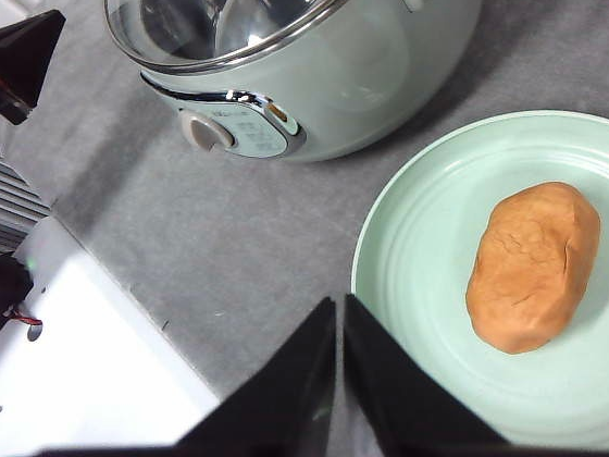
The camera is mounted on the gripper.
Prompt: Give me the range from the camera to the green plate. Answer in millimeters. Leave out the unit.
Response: 248

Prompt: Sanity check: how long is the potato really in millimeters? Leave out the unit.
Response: 88

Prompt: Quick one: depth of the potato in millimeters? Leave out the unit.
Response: 234

